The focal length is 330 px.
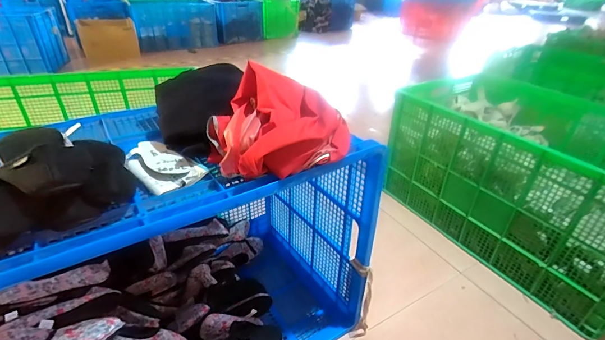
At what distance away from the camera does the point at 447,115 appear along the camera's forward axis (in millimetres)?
1362

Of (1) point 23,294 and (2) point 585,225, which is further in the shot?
(2) point 585,225

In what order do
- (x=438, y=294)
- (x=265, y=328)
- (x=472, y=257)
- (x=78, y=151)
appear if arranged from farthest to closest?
(x=472, y=257)
(x=438, y=294)
(x=265, y=328)
(x=78, y=151)

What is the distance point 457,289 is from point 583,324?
0.37 metres

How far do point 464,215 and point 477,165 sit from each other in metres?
0.22

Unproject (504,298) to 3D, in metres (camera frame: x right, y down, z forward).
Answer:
(0.729, 0.462, 1.191)

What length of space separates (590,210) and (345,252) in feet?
2.53

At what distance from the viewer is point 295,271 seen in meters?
1.26

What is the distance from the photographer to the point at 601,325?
1.04 metres

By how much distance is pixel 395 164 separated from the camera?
1660 millimetres

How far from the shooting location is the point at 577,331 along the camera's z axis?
42.65 inches

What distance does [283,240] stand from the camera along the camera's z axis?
1310 millimetres

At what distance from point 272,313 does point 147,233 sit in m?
0.69

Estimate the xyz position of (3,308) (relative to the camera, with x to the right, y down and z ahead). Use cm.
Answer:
(-60.4, 28.1, 66.8)

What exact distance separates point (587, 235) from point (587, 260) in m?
0.08

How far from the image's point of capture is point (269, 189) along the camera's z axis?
0.59 m

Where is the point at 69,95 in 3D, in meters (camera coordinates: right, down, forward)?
(-1.130, -0.363, 1.601)

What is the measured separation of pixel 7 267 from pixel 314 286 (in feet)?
3.06

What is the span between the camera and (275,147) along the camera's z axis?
563 millimetres

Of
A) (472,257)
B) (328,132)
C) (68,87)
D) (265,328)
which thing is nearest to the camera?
(328,132)

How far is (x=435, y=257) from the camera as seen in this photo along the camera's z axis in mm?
1366

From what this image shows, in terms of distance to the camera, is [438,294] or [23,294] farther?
[438,294]
